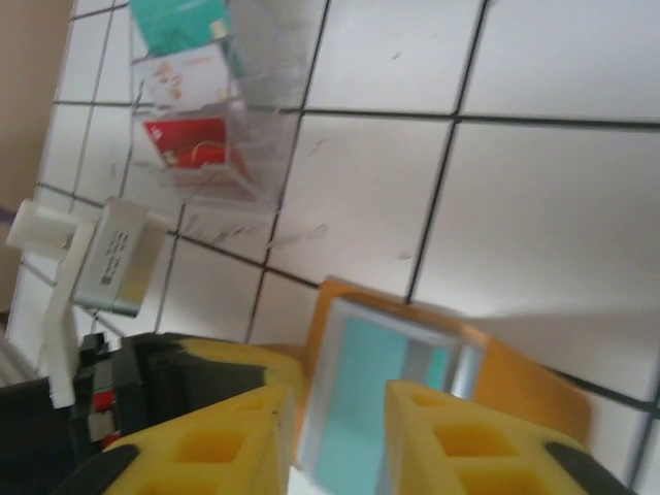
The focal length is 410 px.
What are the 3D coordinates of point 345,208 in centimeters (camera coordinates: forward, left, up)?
(22.5, -0.9, 2.4)

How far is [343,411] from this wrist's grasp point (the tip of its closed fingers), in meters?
0.12

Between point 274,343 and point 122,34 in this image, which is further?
point 122,34

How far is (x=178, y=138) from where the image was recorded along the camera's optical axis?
0.845 feet

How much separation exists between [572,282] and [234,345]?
0.16m

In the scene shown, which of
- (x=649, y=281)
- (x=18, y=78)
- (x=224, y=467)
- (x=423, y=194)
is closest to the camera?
(x=224, y=467)

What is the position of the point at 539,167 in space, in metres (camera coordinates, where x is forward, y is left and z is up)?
(0.170, -0.088, 0.035)

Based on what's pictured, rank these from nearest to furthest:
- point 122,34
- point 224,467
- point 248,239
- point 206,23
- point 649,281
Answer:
point 224,467 < point 649,281 < point 206,23 < point 248,239 < point 122,34

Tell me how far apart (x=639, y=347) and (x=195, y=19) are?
10.44 inches

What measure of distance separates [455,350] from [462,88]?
12.1cm

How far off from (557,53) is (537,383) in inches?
5.36

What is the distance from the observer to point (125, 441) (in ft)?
0.21

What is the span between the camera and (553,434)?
0.07 m

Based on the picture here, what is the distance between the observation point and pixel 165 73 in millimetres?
249

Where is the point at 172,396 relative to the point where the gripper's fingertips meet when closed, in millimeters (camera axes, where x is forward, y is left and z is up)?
(69, 65, -24)

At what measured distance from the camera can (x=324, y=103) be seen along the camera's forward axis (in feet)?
0.79

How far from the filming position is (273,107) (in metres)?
0.25

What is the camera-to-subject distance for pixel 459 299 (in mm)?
184

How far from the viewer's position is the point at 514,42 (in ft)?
0.59

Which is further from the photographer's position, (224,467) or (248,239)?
(248,239)

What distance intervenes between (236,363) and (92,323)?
0.27 m

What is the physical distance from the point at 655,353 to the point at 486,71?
0.439ft

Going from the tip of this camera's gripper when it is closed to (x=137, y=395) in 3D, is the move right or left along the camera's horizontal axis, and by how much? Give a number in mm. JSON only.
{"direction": "left", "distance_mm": 67}

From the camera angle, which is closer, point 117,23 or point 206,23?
point 206,23

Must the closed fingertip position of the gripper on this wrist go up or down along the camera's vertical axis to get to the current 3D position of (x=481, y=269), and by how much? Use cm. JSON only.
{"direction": "up", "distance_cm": 2.7}

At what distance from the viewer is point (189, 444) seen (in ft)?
0.23

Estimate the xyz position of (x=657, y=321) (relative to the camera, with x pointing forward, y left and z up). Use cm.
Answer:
(14.3, -11.6, -2.5)
